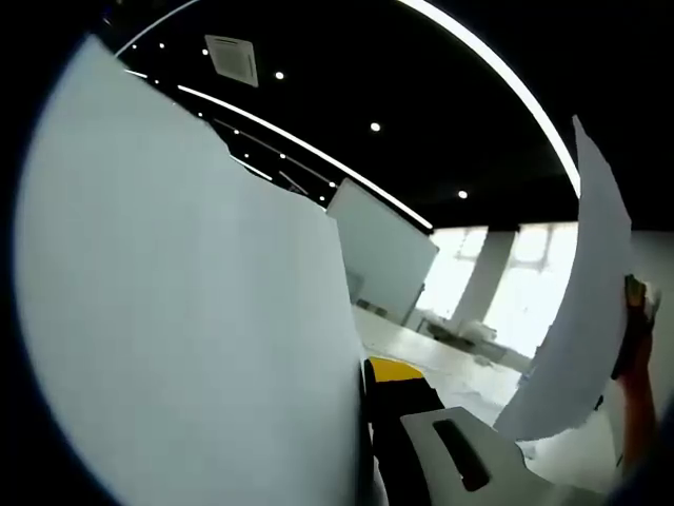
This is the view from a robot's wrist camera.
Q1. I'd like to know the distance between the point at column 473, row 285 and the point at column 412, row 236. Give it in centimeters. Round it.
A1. 216 centimeters.

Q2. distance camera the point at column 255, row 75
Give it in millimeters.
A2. 2015 millimeters.

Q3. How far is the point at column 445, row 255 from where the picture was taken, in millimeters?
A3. 4081 millimeters.

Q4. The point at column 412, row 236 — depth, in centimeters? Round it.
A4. 153 centimeters.

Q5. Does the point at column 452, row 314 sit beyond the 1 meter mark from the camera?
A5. Yes.

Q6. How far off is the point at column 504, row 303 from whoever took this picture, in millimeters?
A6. 2381 millimeters.

